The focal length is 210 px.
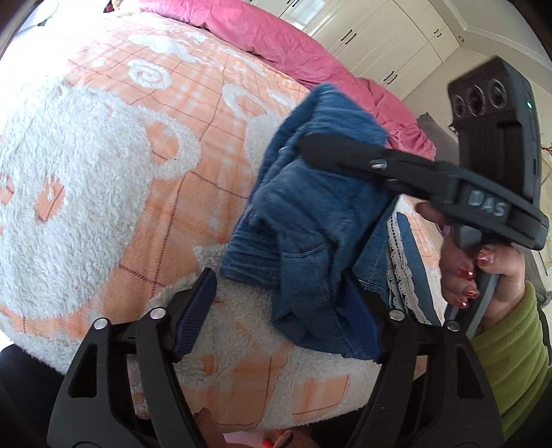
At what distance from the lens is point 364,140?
9.6 centimetres

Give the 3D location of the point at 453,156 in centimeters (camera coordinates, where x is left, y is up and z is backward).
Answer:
(-156.4, 56.1, -131.9)

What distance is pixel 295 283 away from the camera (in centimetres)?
10.5

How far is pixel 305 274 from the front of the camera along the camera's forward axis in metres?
0.101

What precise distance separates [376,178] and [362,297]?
5.3 centimetres

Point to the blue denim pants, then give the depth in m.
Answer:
(310, 220), 0.094 m

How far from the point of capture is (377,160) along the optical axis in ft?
0.273

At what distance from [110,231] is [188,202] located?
0.177 ft

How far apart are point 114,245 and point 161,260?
0.027 meters

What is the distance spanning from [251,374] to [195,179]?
0.432ft

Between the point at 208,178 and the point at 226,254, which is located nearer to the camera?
the point at 226,254

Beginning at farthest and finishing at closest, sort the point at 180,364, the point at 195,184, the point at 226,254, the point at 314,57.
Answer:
1. the point at 314,57
2. the point at 195,184
3. the point at 226,254
4. the point at 180,364

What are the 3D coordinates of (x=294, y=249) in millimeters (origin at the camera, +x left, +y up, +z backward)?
(-9, -13, -99)

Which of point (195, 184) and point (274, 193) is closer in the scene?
point (274, 193)

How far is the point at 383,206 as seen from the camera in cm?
9.9

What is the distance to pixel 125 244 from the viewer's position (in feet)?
0.289

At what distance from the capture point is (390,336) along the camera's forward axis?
63 mm

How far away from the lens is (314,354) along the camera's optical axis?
126mm
